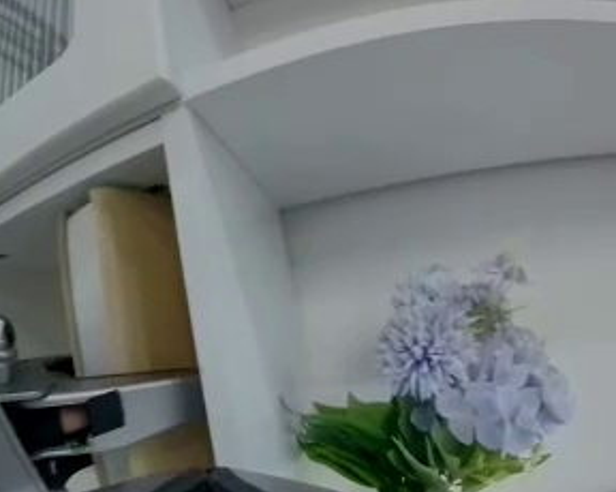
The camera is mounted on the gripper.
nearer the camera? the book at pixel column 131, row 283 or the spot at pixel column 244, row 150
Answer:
From the camera's viewpoint, the closer of the book at pixel column 131, row 283 and the spot at pixel column 244, row 150 is the book at pixel column 131, row 283.
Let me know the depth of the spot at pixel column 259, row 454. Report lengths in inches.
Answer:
From the viewpoint of this photo, the spot at pixel column 259, row 454 is 5.8 inches away.
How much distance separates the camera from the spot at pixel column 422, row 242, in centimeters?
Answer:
The range from the camera to the spot at pixel column 422, row 242 is 35.4 centimeters.
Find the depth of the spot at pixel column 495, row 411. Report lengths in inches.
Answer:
Measured from the camera, the spot at pixel column 495, row 411 is 6.0 inches away.
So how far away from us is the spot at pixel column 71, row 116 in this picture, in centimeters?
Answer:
The camera sees the spot at pixel column 71, row 116 at a depth of 13.9 centimeters.
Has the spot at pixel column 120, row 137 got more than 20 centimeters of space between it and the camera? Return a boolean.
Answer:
False
